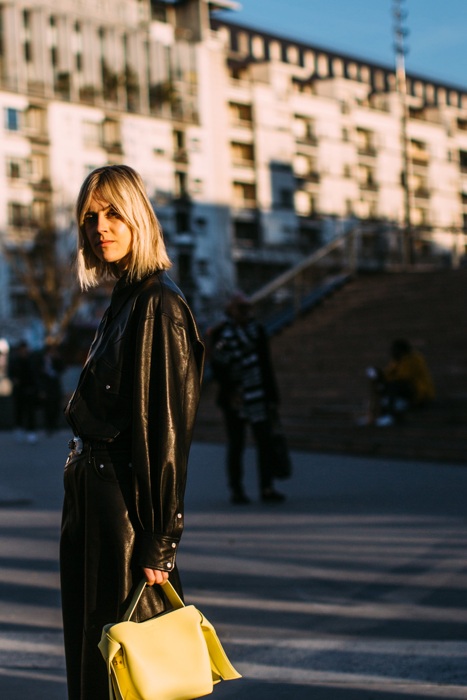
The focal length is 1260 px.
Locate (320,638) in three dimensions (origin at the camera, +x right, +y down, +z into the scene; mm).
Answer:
(436, 1448, 6379)

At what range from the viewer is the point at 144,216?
3.45m

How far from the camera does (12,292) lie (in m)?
70.7

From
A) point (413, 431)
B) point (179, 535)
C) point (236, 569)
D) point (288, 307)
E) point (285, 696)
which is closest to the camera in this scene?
point (179, 535)

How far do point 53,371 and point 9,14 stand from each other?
5378 cm

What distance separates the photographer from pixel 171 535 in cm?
319

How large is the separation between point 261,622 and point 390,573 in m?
1.51

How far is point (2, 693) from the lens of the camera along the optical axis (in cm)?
547

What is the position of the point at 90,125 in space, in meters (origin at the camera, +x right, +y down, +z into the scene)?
(-8.97, -14.14, 78.99)

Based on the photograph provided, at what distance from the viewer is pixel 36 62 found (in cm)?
7651

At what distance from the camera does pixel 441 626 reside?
6.52 meters

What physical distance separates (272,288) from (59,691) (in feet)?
73.0

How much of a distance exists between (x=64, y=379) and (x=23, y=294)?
132 feet

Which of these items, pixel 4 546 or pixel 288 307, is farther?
pixel 288 307

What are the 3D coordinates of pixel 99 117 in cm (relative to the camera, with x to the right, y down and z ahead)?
(-845, -1472, 7951)

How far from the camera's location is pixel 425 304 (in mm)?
24762

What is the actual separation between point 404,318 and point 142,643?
21.2 metres

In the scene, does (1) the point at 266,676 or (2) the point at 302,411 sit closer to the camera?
(1) the point at 266,676

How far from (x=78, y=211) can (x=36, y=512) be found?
861 centimetres

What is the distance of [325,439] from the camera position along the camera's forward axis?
17570 millimetres

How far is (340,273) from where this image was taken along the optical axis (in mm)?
29657

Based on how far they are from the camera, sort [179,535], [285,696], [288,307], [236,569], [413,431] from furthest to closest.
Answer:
[288,307], [413,431], [236,569], [285,696], [179,535]

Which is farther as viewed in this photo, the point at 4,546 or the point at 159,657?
the point at 4,546
